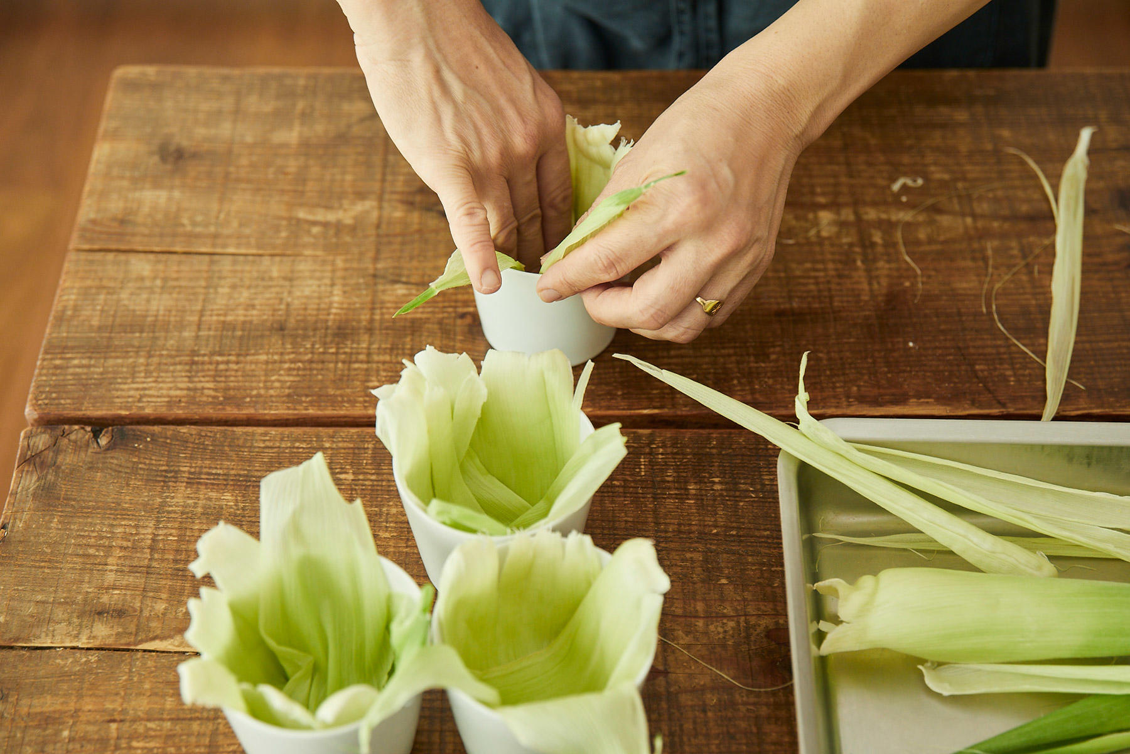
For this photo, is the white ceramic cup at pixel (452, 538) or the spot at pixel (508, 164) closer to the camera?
the white ceramic cup at pixel (452, 538)

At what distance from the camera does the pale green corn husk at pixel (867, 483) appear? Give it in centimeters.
roughly 58.7 cm

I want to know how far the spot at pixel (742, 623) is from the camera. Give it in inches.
roughly 23.5 in

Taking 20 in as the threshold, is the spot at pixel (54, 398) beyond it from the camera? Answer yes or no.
yes

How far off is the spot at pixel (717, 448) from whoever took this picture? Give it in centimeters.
roughly 65.2 cm

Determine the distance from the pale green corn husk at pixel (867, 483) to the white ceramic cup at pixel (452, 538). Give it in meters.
roughly 0.187 m

